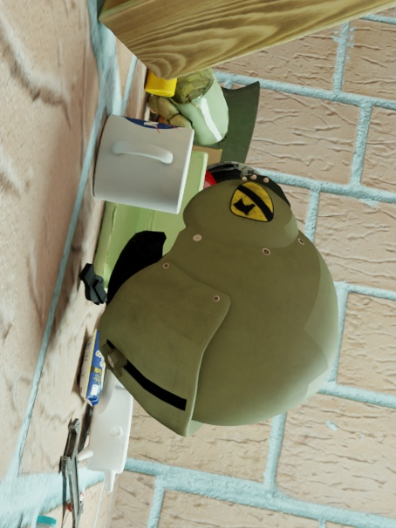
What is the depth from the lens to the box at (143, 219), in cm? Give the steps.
Edges: (205, 151), (105, 290)
True size parallel to the image plane ~ 20.4 cm
Size in pixels = sqrt((205 - 105)**2 + (290 - 151)**2) = 171 px
Focal length ~ 800 px
Distance from the camera = focal length * true size / size in pixels = 800 * 20.4 / 171 = 95.4 cm
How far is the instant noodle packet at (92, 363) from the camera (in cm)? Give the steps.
Edges: (97, 331), (87, 404)
True size parallel to the image plane ~ 9.6 cm
Size in pixels = sqrt((97 - 87)**2 + (404 - 331)**2) = 74 px
Distance from the camera = focal length * true size / size in pixels = 800 * 9.6 / 74 = 103.8 cm
